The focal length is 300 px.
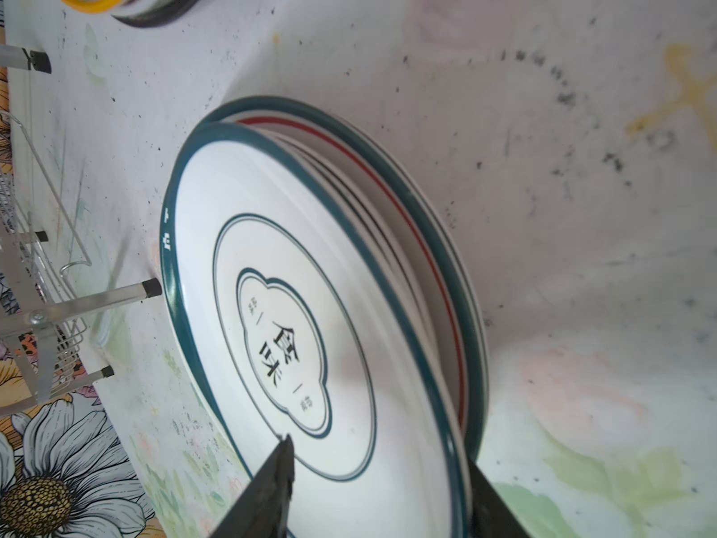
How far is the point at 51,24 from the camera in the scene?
0.279 m

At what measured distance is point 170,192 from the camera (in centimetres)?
15.4

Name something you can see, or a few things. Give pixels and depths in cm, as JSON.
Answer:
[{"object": "top plate", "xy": [300, 233], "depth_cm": 10.0}]

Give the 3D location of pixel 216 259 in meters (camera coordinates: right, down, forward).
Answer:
(-0.072, -0.004, 0.155)

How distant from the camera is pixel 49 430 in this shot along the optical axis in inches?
23.21

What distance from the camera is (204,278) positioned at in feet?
0.556

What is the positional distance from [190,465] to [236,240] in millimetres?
379

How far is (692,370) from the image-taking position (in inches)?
3.30

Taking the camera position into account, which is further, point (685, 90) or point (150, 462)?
point (150, 462)

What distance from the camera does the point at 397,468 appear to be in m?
0.099

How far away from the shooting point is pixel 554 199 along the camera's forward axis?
9.5 cm

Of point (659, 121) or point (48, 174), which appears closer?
point (659, 121)

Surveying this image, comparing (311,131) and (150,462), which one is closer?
(311,131)

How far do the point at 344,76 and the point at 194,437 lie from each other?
0.381 meters

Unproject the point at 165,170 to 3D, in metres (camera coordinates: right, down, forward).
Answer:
(-0.142, -0.068, 0.231)

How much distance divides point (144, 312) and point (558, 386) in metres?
0.379

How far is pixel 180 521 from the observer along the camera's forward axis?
19.32 inches

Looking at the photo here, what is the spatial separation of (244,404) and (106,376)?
44.7 centimetres
